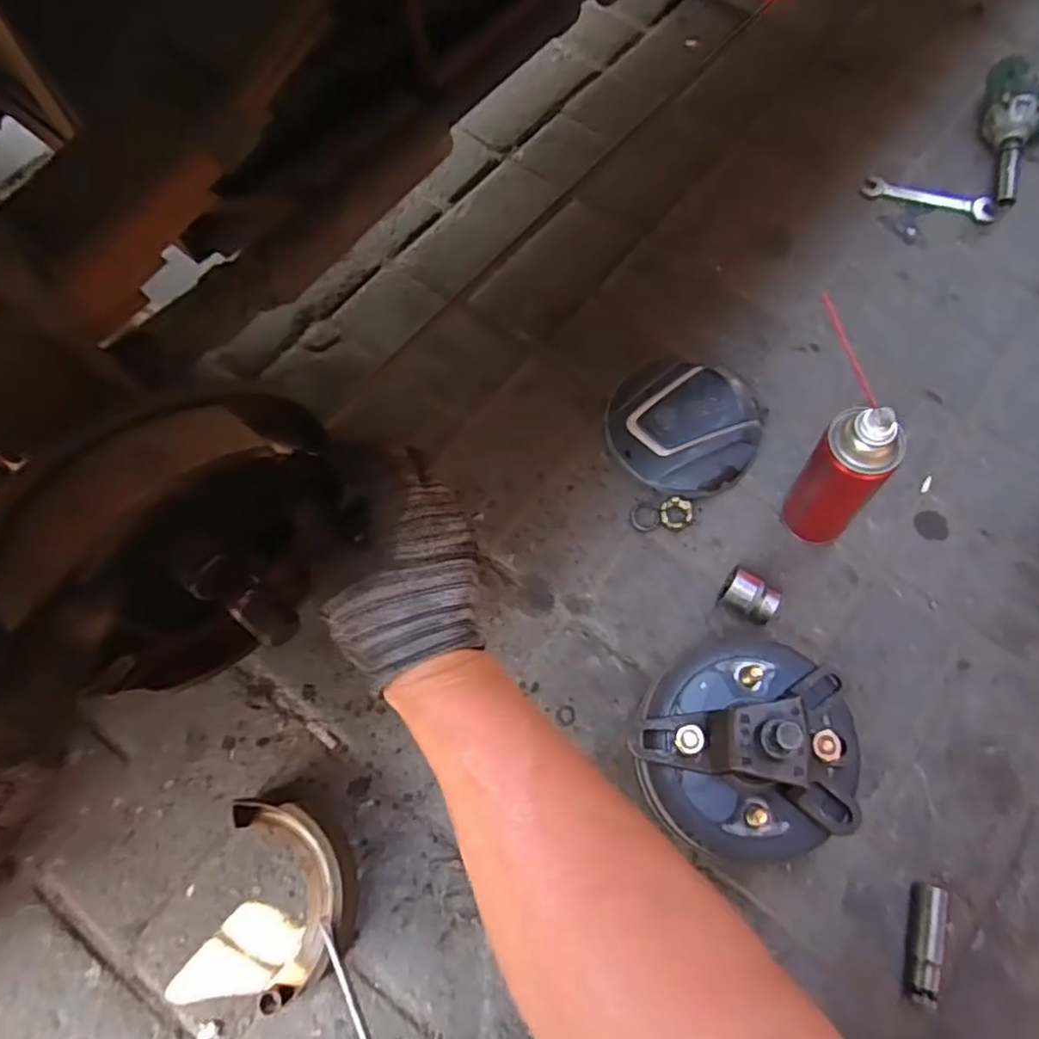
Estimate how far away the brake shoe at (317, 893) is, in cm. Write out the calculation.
Edges: (245, 797), (274, 1013)
True size across the view ~ 15.8 cm
Size in pixels = sqrt((274 - 245)**2 + (1013 - 797)**2) = 218 px
Focal length ~ 660 px
Depth = focal length * true size / size in pixels = 660 * 15.8 / 218 = 47.8 cm
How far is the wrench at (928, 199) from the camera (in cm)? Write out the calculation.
Edges: (860, 189), (997, 211)
True size across the view ~ 16.1 cm
Size in pixels = sqrt((997 - 860)**2 + (211 - 189)**2) = 139 px
Depth = focal length * true size / size in pixels = 660 * 16.1 / 139 = 76.4 cm
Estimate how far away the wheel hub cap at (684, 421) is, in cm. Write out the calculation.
Edges: (604, 429), (763, 429)
True size across the view ~ 15.3 cm
Size in pixels = 763 - 604 = 159 px
Depth = focal length * true size / size in pixels = 660 * 15.3 / 159 = 63.5 cm
